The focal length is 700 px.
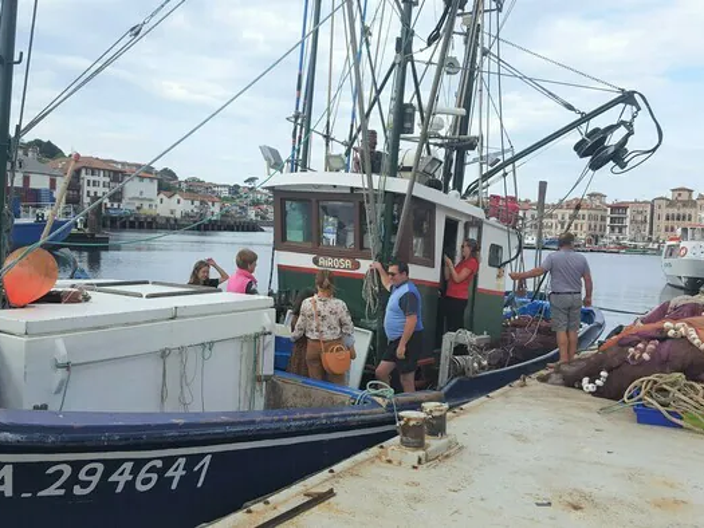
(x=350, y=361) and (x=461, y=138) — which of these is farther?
(x=461, y=138)

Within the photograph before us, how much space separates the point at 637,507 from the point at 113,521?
115 inches

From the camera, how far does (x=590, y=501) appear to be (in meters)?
3.95

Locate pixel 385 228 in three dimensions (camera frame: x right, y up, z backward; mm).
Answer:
(324, 343, -6736)

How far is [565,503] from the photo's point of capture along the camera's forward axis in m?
3.93

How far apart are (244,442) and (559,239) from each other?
14.6 feet

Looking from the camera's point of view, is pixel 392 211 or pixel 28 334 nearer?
pixel 28 334

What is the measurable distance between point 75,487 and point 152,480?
45 centimetres

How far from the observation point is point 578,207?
33.6 ft

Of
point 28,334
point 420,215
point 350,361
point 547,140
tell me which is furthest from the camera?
point 547,140

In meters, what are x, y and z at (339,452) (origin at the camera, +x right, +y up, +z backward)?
(-0.09, -1.39, -5.17)

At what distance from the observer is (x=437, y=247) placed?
741cm

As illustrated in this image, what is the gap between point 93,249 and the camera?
4875 cm

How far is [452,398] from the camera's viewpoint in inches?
263

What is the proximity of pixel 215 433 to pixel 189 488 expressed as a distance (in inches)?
15.4

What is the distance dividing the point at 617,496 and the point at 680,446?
51.9 inches

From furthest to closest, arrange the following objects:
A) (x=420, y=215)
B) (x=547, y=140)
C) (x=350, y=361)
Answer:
(x=547, y=140)
(x=420, y=215)
(x=350, y=361)

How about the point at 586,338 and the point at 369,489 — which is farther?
the point at 586,338

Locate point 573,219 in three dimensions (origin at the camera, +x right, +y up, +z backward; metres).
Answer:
(3.16, 0.64, -9.96)

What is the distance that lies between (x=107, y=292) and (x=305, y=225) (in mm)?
2844

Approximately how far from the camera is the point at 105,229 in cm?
7517

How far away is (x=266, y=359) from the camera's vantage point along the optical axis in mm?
5217

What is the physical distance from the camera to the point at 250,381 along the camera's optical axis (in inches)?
203
